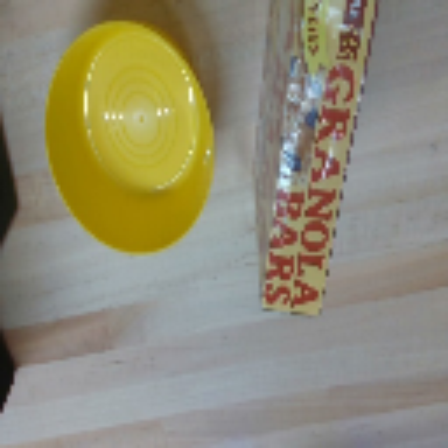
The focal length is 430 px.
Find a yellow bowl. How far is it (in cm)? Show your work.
Pixel: (131, 134)
Edges: (47, 136), (211, 136)
Size in pixels = 211 - 47 = 164 px
Real size ≈ 11.7 cm
Distance from the camera = focal length * real size / size in pixels = 430 * 11.7 / 164 = 30.7 cm
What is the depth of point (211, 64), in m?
0.318
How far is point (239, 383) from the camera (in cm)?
43.0
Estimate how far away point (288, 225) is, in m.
0.224
